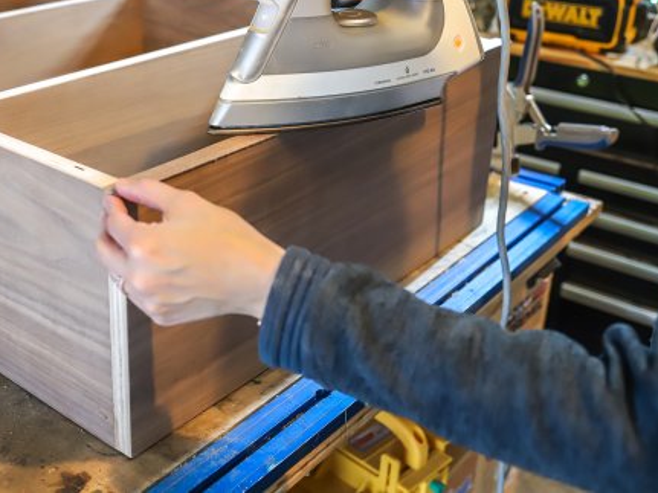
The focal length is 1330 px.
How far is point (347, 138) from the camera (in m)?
1.35
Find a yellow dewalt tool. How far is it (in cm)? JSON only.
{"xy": [577, 0], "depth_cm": 234.0}
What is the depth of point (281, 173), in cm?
128.5
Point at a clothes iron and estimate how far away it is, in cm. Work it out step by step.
Position in the image: (347, 45)
Opposite edges: (222, 90), (466, 2)
Apparent span = sqrt((466 - 222)^2 + (90 - 2)^2) = 259 px
Physical span: about 25.5 cm
Depth = focal length * physical span / apparent span = 1330 * 25.5 / 259 = 130.9 cm
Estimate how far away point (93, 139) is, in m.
1.45
